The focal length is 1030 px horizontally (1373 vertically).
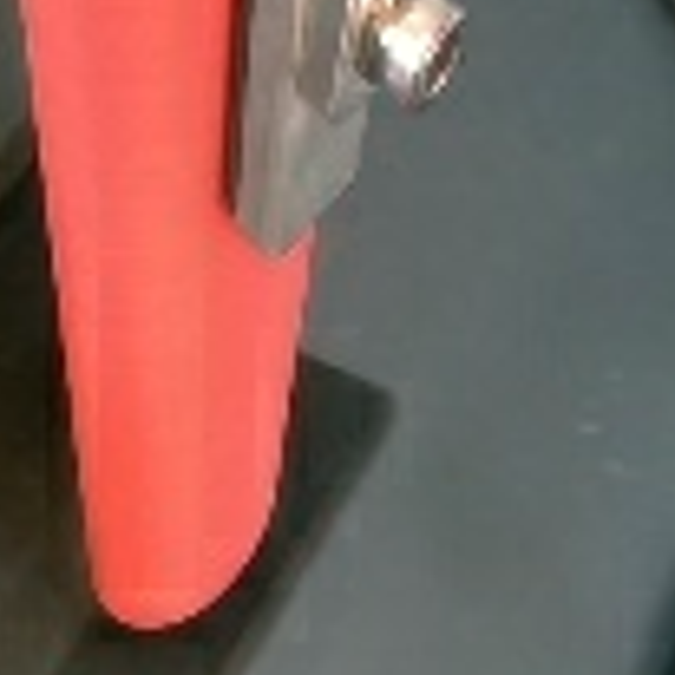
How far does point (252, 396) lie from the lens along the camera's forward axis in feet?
0.60

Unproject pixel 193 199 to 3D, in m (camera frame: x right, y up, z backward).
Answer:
(-0.020, 0.014, -0.140)

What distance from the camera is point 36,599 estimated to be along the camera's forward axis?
25.3cm

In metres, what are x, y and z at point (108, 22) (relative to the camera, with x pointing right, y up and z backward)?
(-0.027, 0.028, -0.117)

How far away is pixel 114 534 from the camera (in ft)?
0.68

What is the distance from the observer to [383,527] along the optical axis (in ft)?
1.04

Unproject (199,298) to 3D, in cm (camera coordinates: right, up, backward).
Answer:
(-2.1, 0.4, -15.5)

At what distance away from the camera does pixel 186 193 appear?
139 millimetres

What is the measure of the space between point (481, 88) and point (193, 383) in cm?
22.7

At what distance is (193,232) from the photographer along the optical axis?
0.14 m

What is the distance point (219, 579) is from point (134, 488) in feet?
0.14

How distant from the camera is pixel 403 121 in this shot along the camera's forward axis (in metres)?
0.35

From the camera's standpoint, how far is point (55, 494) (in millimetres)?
261

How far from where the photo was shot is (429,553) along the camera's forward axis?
1.060ft
